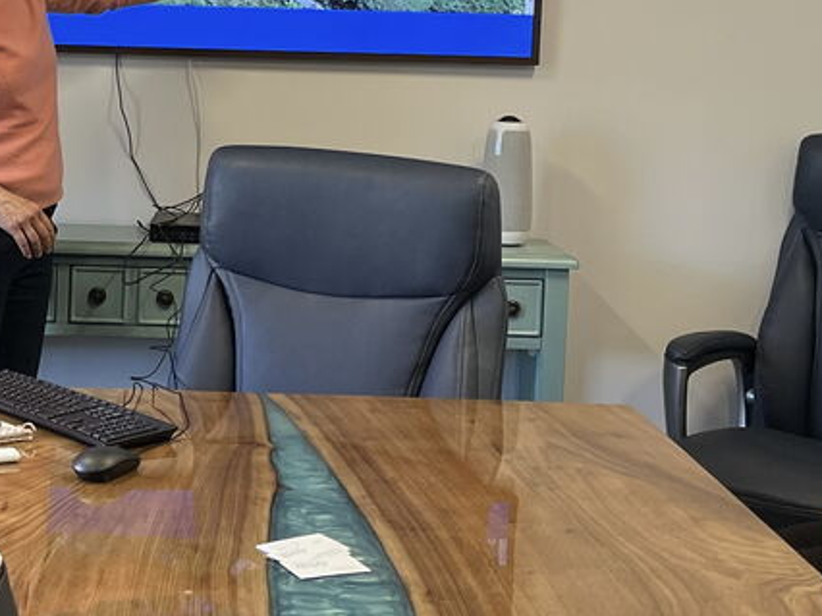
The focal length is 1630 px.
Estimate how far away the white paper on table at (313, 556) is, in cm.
174.9
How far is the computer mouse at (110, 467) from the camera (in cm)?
198.4
